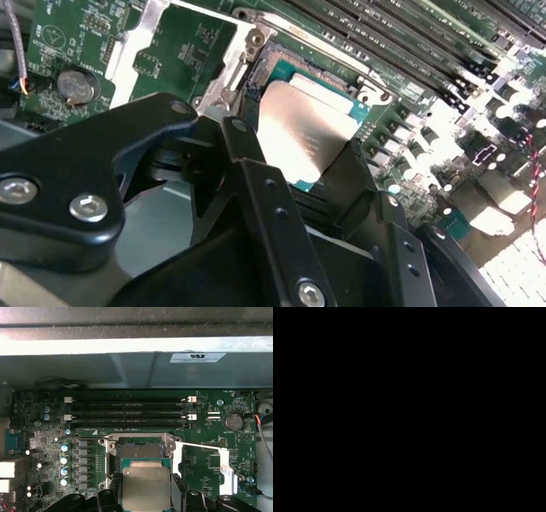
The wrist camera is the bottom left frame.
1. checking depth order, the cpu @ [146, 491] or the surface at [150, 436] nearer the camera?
cpu @ [146, 491]
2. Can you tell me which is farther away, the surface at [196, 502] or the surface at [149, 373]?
surface at [149, 373]
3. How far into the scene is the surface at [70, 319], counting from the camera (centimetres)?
6.1
